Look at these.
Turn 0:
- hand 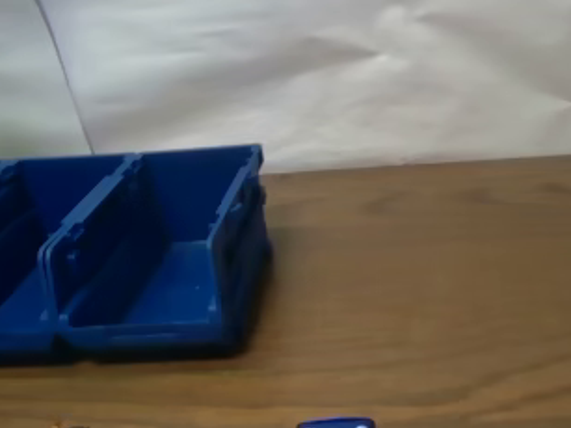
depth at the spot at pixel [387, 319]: 39.3 centimetres
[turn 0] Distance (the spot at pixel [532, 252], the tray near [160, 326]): 26.8 centimetres
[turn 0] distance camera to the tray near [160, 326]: 36.8 centimetres
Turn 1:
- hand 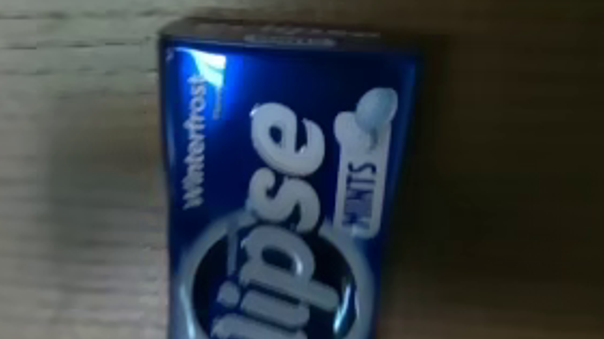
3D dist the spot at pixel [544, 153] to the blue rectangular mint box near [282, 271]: 5.3 centimetres
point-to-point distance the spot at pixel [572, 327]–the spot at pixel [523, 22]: 6.0 centimetres
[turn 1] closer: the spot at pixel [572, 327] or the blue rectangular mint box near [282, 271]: the blue rectangular mint box near [282, 271]
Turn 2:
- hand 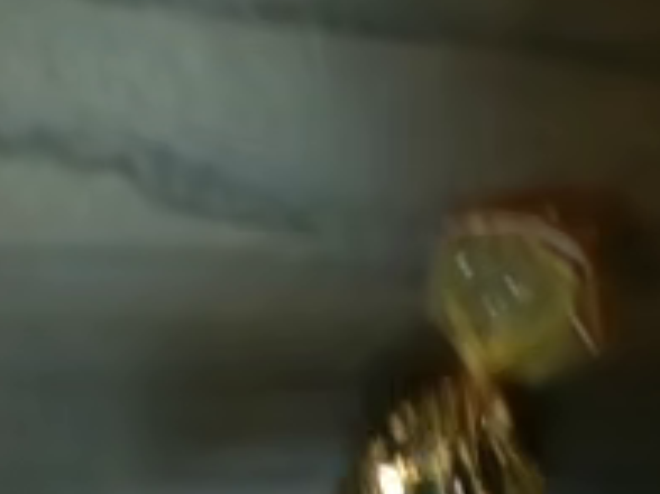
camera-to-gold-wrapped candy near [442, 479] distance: 10.7 centimetres
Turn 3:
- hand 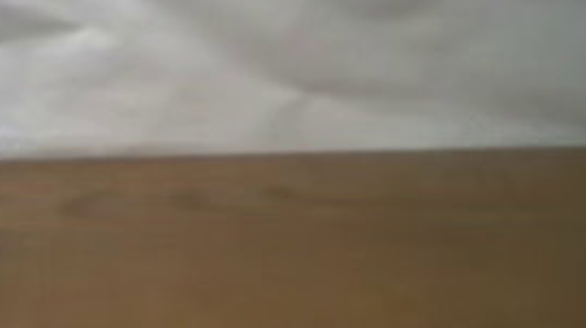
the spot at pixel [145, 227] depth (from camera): 49.9 centimetres
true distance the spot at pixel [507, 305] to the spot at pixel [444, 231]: 8.9 centimetres
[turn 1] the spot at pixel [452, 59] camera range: 12.4 centimetres
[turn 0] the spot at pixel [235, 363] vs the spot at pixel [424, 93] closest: the spot at pixel [235, 363]
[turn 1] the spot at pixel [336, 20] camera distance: 12.2 centimetres
